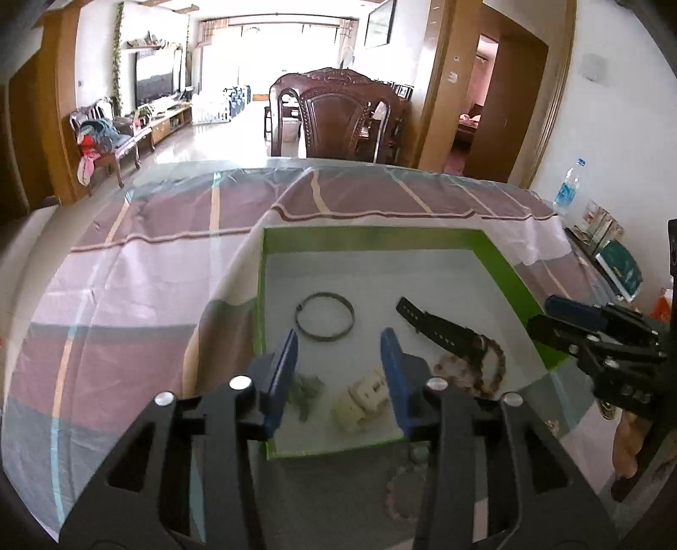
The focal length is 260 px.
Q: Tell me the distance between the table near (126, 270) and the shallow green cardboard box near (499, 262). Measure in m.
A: 0.488
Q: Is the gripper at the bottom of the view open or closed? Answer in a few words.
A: It is open.
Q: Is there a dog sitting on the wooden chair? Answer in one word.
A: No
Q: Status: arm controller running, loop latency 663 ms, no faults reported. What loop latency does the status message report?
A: The reported loop latency is 663 ms.
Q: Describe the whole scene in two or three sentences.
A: A gripper reaches over a shallow, green-edged box holding a few small items, including a dark ring-shaped band and a black strap. The box sits on a surface covered with a striped and plaid cloth, with a carved wooden chair on the far side. Behind it is a bright living room with a television and a large window.
